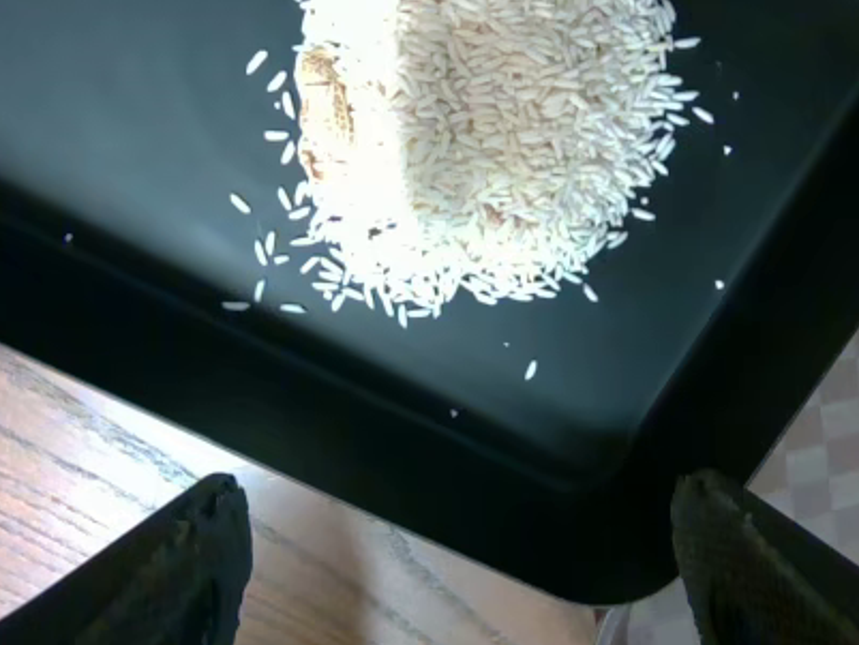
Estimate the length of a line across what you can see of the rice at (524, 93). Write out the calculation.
Actual size ≈ 8.4 cm
Endpoints: (351, 113), (672, 77)
Size in pixels = sqrt((672 - 351)^2 + (113 - 77)^2) = 323 px
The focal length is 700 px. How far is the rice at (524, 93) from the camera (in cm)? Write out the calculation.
Distance = focal length * actual size / size in pixels = 700 * 8.4 / 323 = 18.2 cm
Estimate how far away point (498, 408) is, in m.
0.202
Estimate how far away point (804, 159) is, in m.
0.189
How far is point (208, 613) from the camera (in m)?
0.084
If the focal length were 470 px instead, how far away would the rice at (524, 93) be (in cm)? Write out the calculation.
Distance = focal length * actual size / size in pixels = 470 * 8.4 / 323 = 12.2 cm
